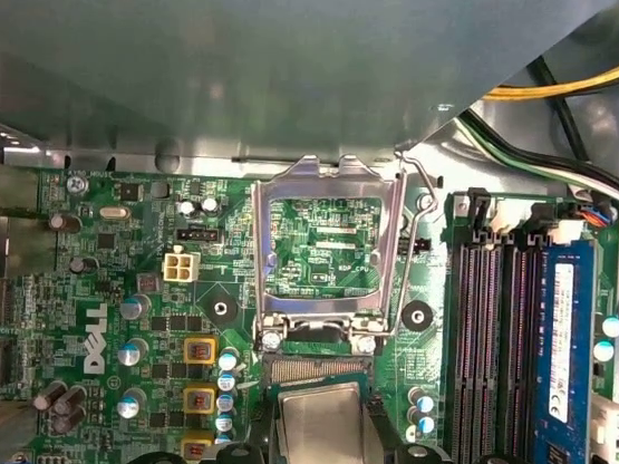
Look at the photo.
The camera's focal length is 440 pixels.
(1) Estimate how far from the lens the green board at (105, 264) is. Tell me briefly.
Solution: The green board at (105, 264) sits about 16.2 centimetres away.
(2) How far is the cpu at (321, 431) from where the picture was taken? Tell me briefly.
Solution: That's 15.8 centimetres.
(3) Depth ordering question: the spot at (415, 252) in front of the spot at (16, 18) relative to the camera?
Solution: No
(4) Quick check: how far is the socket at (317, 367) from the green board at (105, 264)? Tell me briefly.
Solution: It comes to 8.8 centimetres.
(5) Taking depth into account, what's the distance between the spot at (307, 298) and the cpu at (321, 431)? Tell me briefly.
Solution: It's about 4.8 centimetres.
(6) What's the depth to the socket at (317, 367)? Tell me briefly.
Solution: About 16.4 centimetres.
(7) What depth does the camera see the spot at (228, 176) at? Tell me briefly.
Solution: I'd estimate 16.6 centimetres.
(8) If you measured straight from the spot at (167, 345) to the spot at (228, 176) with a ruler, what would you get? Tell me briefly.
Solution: That's roughly 6.7 centimetres.
